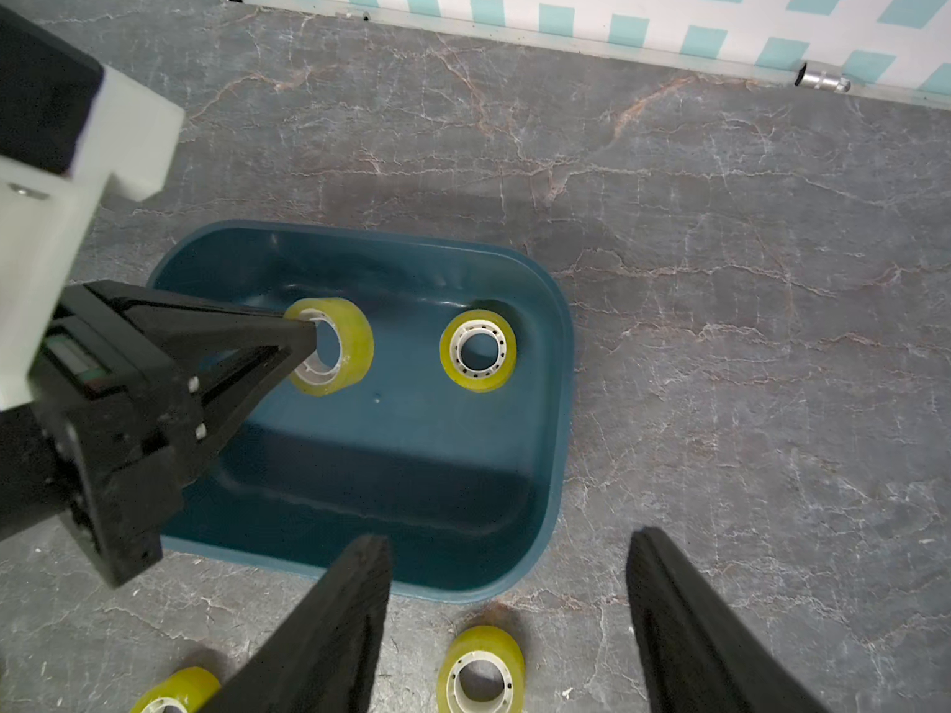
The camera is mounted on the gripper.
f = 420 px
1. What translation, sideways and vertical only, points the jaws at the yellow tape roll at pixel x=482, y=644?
Translate 0.6 in to the left and 6.4 in down.
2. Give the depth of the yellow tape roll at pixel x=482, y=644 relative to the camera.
9.2 in.
